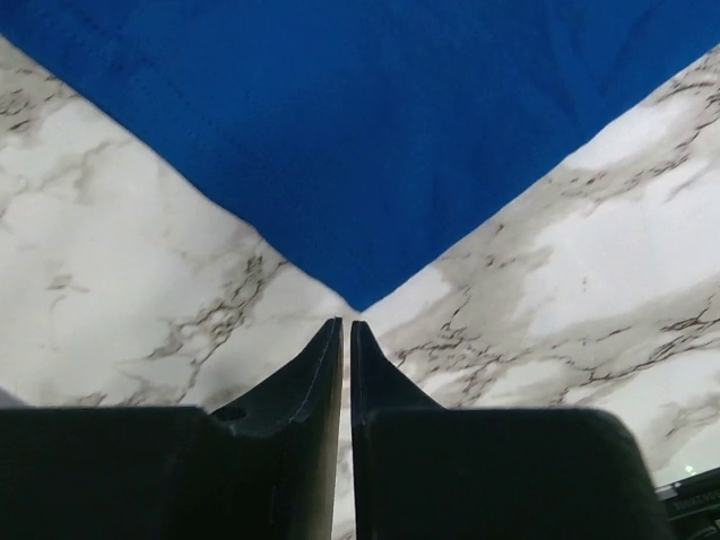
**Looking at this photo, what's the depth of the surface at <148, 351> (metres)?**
0.205m.

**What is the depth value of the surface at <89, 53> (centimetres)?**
13.8cm.

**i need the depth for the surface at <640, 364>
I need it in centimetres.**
19.0cm.

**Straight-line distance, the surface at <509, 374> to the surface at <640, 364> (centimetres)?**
5.6cm.

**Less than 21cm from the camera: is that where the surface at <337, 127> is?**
Yes.

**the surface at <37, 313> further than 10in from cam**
No.

